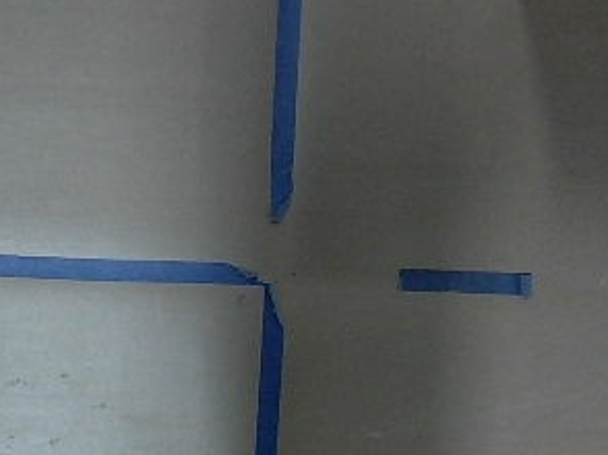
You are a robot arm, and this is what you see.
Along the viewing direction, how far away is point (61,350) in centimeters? Around 43.1 centimeters
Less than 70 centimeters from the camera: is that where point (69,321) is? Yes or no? Yes
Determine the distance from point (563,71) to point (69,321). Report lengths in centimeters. Around 24.4 centimeters
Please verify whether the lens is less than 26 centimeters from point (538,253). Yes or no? No
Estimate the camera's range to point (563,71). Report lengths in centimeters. Around 43.9 centimeters
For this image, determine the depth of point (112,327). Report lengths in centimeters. Around 43.2 centimeters
